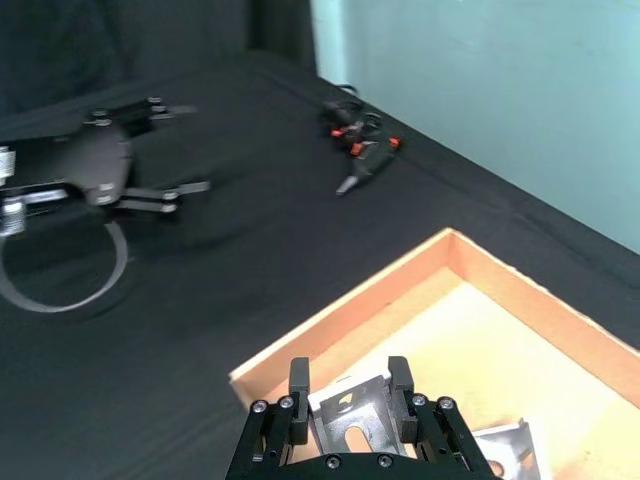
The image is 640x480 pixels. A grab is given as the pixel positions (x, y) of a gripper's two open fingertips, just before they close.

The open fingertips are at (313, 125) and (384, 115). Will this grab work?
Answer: Yes

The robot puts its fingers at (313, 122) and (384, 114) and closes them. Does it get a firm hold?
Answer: Yes

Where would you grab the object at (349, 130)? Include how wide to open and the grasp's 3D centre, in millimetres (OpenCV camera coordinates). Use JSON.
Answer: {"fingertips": [[341, 154], [390, 122]], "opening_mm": 90, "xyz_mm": [56, -121, 459]}

